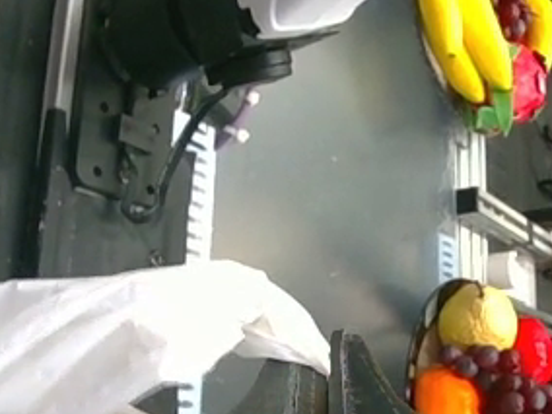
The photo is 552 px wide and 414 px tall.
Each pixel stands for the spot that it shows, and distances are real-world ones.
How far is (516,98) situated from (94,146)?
482mm

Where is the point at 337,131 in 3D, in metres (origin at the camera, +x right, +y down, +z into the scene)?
(0.054, -0.065, 0.664)

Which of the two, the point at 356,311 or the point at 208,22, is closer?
the point at 208,22

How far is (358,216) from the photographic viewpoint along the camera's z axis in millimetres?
672

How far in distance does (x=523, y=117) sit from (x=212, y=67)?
490 mm

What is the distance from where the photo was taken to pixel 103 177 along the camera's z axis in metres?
0.45

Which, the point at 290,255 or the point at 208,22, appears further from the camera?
the point at 290,255

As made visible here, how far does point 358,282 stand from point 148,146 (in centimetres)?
25.7

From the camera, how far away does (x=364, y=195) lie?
683mm

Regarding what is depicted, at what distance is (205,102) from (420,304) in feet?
1.12

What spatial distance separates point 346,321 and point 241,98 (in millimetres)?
207

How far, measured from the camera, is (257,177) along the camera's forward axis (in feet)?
1.88

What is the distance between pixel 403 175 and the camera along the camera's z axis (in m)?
0.74

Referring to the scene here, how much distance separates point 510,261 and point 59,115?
0.60 meters

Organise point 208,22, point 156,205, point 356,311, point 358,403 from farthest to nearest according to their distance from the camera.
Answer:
point 356,311, point 156,205, point 208,22, point 358,403

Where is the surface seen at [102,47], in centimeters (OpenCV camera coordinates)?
(-10.1, -9.3, 46.1)

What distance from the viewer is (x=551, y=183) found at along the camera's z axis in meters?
3.52

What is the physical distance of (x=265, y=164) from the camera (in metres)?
0.58

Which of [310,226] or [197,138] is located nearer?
[197,138]

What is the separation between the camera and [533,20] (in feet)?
2.76

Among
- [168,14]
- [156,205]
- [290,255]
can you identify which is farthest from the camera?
[290,255]

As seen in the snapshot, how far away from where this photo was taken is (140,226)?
475 millimetres

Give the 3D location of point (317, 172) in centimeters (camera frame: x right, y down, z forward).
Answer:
(3.5, -2.8, 63.4)
